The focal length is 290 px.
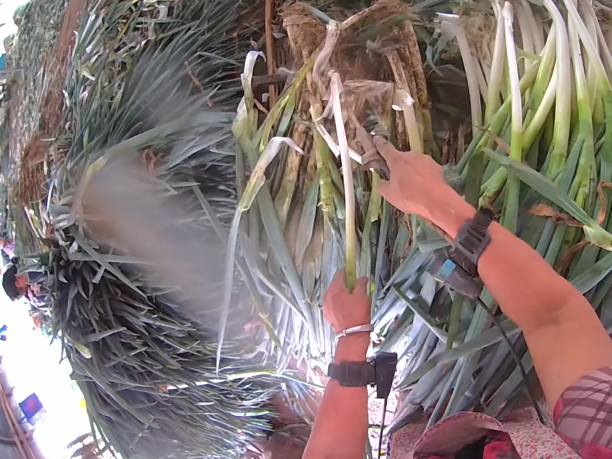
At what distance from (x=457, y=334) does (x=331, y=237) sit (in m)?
0.32

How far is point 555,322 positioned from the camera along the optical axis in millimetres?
182

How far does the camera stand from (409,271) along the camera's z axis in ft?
1.65

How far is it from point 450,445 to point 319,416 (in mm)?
185

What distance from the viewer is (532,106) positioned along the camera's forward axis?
325 mm

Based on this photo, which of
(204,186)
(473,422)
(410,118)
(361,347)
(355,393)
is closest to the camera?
(473,422)

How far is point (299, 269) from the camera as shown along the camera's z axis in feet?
2.02

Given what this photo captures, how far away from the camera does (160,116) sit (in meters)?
0.76

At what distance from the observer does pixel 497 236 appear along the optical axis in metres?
0.25

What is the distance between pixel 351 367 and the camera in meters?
0.35

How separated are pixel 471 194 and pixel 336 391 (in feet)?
1.13

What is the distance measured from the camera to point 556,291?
0.19 meters

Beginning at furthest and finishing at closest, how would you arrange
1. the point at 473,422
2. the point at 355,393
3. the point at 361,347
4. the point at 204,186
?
the point at 204,186
the point at 361,347
the point at 355,393
the point at 473,422

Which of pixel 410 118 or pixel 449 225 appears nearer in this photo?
pixel 449 225

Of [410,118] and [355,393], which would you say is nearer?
[355,393]

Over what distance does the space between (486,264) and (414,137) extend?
0.32 meters

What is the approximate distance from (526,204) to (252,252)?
53.8 cm

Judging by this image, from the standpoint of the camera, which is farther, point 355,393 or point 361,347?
point 361,347

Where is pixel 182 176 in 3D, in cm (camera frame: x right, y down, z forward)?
(-38.9, -16.5, 82.4)

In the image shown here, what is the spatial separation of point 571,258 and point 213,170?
0.90m

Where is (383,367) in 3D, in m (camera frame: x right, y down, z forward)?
(0.105, 0.195, 0.357)

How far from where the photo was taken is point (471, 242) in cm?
26.4

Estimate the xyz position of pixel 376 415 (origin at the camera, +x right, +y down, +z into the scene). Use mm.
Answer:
(314, 899, 1130)
